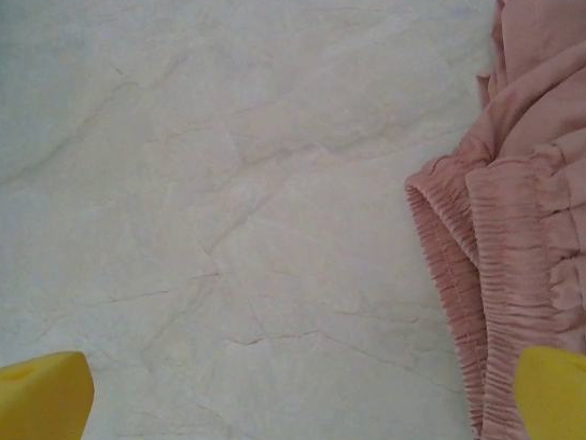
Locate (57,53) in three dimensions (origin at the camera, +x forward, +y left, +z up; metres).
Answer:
(0.393, 0.222, 0.157)

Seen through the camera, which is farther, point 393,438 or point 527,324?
point 393,438

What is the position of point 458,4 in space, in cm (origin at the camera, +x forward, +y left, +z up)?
(26.0, -10.3, 13.4)

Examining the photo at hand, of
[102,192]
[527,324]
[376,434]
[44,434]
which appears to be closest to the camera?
[44,434]

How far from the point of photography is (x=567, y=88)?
20.4 cm

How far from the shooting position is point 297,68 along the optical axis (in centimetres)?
29.6

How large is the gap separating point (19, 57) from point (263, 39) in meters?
0.271

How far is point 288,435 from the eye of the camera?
268mm

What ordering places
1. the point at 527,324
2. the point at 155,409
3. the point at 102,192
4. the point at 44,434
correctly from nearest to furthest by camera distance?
the point at 44,434 → the point at 527,324 → the point at 155,409 → the point at 102,192

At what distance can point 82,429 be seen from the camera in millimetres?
93

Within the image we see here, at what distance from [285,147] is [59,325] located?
9.47 inches

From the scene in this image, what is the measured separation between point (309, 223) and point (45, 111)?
0.284 m

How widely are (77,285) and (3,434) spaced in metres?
0.309

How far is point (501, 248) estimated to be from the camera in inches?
7.28

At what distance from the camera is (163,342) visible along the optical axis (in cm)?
31.1

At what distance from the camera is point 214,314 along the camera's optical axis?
0.977 ft

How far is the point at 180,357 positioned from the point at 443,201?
0.689 feet

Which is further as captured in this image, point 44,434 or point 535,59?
point 535,59

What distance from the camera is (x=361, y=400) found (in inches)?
9.98

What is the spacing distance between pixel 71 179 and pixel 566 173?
1.186 feet

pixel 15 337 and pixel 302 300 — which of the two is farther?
pixel 15 337

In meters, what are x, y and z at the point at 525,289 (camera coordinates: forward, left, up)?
(0.184, -0.102, -0.030)

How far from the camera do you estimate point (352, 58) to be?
282mm
